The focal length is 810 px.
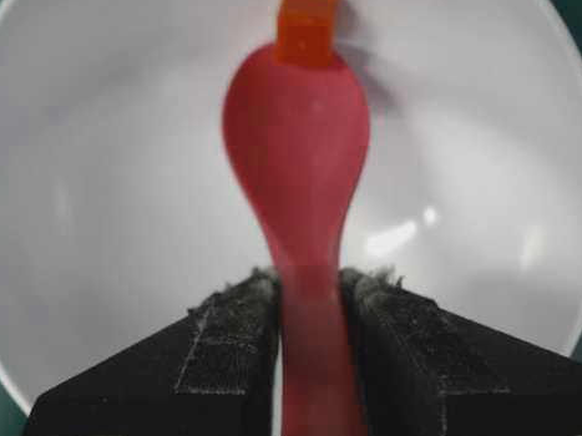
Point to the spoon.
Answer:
[298, 145]

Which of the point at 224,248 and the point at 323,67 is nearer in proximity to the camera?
the point at 323,67

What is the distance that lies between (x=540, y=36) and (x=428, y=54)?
0.038 m

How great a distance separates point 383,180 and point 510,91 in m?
0.051

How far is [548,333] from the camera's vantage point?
19.1 centimetres

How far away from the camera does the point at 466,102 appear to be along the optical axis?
21.9 centimetres

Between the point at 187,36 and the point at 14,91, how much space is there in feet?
0.170

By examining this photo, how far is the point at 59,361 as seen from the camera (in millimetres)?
204

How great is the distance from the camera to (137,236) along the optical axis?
0.235 m

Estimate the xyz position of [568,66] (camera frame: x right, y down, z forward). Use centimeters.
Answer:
(6.2, -3.4, 18.4)

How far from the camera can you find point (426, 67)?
0.730 ft

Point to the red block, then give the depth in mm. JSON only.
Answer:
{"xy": [307, 25], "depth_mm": 196}

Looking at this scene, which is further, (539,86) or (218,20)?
(218,20)

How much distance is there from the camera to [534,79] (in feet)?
0.642

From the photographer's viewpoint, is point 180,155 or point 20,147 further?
point 180,155

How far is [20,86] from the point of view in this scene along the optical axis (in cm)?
19.8

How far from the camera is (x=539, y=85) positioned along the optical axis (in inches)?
7.68

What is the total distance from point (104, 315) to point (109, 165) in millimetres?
43

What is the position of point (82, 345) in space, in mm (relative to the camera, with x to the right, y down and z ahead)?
(-55, 34, 213)
